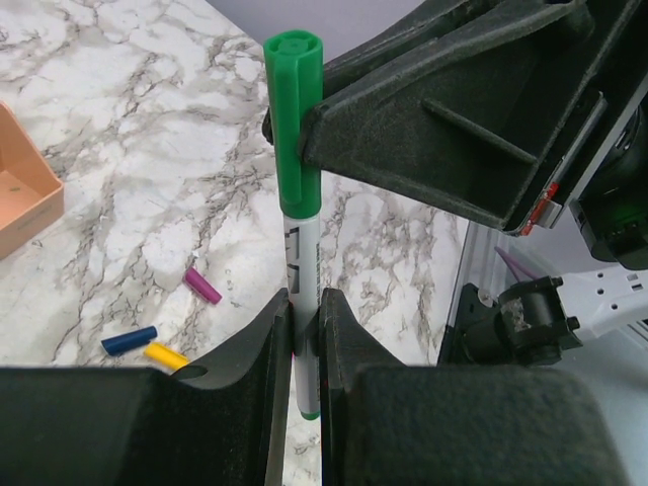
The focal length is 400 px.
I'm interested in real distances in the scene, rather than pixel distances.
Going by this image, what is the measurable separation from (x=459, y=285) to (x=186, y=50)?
1.669ft

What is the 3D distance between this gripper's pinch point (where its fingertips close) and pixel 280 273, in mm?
297

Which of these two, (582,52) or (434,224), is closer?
(582,52)

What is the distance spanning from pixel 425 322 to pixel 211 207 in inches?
11.98

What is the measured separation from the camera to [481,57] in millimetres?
107

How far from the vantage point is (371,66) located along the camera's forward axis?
0.10 metres

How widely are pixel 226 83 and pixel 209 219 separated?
22.9cm

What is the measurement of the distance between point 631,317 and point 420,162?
0.39 m

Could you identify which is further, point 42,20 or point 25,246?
point 42,20

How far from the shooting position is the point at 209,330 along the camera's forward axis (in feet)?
1.22

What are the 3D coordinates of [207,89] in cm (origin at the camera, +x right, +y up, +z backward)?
(-16.0, 21.0, -52.3)

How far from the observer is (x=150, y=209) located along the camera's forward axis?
1.317ft

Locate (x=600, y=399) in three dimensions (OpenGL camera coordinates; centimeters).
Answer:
(43.3, -24.0, -62.3)

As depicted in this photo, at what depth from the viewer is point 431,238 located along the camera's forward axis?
0.61 m

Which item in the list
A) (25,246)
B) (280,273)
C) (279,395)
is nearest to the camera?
(279,395)

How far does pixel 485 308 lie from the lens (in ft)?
1.91

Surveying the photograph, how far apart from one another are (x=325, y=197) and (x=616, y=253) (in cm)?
35.9

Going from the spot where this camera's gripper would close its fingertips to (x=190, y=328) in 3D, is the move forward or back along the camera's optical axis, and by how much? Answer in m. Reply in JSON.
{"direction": "forward", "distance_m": 0.216}

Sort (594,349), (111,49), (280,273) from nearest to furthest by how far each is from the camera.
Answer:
(280,273) → (111,49) → (594,349)

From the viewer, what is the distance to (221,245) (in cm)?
42.2

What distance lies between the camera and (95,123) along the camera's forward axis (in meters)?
0.42

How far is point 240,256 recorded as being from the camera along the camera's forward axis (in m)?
0.43

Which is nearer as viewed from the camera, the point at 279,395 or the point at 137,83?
the point at 279,395

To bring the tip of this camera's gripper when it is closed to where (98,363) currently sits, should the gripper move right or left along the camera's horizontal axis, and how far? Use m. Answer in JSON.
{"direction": "left", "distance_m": 0.176}

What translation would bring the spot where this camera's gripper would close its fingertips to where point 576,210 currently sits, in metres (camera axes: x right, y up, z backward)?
(0.163, 0.042, -0.097)

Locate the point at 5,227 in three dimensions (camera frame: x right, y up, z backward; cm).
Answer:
(-24.0, 1.6, -29.3)

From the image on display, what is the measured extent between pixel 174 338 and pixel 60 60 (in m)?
0.34
